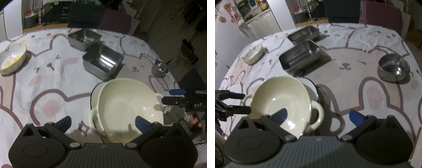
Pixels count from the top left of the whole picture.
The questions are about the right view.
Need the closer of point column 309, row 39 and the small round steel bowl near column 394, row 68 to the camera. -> It looks like the small round steel bowl near column 394, row 68 is nearer.
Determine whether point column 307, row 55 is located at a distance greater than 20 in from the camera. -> no
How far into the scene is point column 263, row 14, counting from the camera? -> Roughly 1.526 m from the viewpoint.
